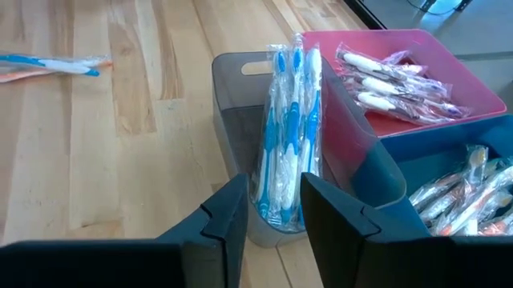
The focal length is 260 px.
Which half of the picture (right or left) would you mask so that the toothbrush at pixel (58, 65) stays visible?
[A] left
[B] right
[B] right
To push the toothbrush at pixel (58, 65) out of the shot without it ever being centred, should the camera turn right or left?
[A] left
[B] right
[B] right
